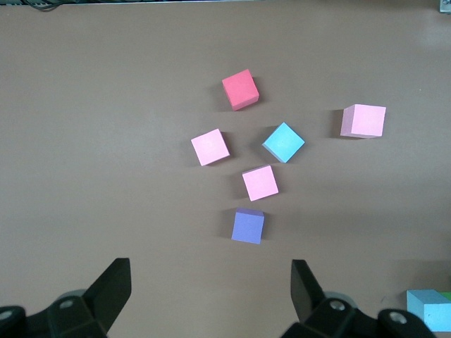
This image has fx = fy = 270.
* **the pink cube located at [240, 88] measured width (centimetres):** 6.2
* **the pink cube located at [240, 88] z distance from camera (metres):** 0.564
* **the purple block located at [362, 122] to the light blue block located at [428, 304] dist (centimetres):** 40.6
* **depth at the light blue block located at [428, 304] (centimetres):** 56.9
